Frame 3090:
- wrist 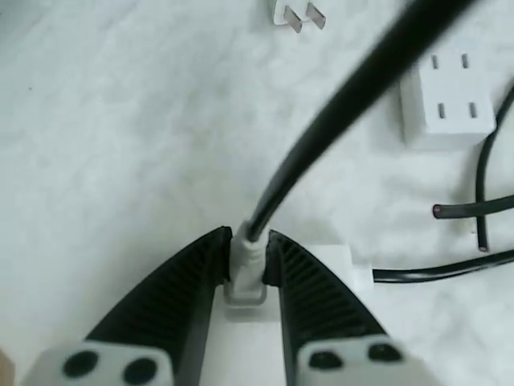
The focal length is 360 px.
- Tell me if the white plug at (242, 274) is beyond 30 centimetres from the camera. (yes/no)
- no
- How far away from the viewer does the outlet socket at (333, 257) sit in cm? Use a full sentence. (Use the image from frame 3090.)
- The depth of the outlet socket at (333, 257) is 14.8 centimetres.
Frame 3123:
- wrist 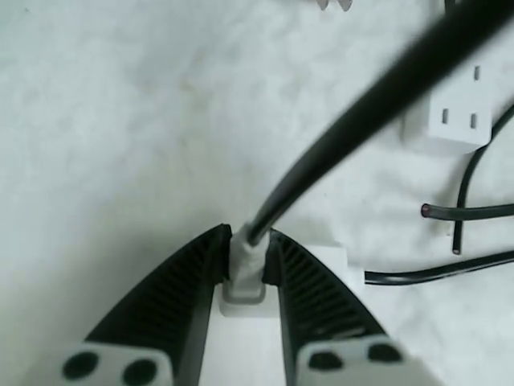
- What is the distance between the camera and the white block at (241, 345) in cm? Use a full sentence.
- From the viewpoint of this photo, the white block at (241, 345) is 13.9 centimetres away.
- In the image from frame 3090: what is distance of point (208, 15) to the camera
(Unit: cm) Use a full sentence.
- The depth of point (208, 15) is 20.0 centimetres.
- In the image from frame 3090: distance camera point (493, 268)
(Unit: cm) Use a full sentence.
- The depth of point (493, 268) is 14.6 centimetres.
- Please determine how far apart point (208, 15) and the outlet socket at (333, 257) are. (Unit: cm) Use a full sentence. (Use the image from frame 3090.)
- The straight-line distance between point (208, 15) and the outlet socket at (333, 257) is 14.5 centimetres.
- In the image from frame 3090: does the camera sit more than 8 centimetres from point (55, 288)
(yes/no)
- yes
